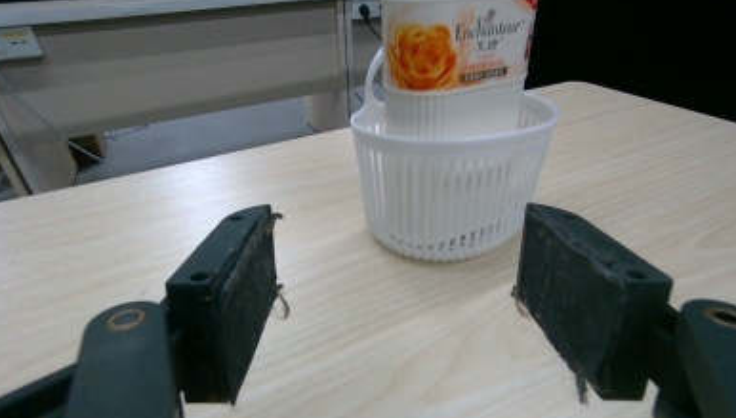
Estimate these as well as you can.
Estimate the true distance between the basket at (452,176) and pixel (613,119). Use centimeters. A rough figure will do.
around 41 centimeters
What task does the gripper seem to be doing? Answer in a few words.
Reaching for items on a table
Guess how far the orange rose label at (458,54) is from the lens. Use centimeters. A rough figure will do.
around 23 centimeters
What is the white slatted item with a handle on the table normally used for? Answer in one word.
Storage
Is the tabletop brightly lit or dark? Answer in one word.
Bright
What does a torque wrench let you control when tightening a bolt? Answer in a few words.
How tightly it is turned
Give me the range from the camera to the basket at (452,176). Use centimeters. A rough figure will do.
around 25 centimeters
